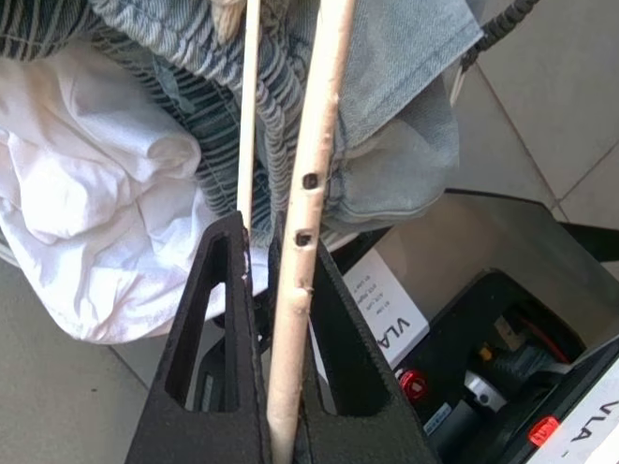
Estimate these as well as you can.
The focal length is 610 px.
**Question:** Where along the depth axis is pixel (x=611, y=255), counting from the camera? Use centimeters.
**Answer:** 68.8 centimeters, roughly.

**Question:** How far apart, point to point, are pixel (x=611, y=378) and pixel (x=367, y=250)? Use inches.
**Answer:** Straight line: 7.4 inches.

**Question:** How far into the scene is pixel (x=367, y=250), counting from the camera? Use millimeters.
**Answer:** Depth: 510 millimeters.

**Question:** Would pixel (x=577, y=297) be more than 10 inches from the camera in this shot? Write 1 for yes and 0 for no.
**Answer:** 1

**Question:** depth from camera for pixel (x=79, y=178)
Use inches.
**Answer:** Depth: 11.8 inches.

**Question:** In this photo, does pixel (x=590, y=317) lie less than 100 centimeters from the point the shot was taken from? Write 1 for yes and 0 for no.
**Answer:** 1

